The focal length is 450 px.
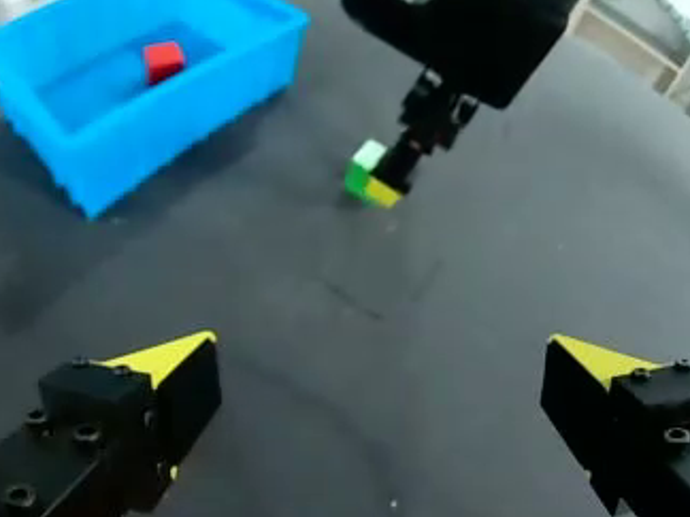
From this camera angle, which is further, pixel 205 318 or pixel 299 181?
pixel 299 181

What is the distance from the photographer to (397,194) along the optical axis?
27.3cm

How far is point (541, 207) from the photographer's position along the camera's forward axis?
37.1 cm

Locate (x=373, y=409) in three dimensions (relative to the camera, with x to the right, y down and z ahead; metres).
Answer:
(0.015, 0.085, 0.243)

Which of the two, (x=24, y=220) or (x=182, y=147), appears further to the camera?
(x=182, y=147)

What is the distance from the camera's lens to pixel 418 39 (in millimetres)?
201

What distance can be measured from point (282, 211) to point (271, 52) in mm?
127

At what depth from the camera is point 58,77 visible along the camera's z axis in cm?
31.1

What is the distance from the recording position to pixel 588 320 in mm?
312

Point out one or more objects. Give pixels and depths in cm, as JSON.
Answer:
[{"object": "blue plastic box", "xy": [169, 135], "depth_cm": 28.0}, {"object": "red cube", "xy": [165, 62], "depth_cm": 31.1}]

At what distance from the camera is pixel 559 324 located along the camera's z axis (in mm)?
304

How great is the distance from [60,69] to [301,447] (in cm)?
35.0

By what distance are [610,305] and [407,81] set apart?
293mm

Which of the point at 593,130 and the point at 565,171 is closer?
the point at 565,171

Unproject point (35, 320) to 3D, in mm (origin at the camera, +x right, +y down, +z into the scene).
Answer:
(-178, 44, 214)

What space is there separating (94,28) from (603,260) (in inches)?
19.61

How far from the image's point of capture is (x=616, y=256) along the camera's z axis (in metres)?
0.360

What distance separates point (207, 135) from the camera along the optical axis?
32.4 cm
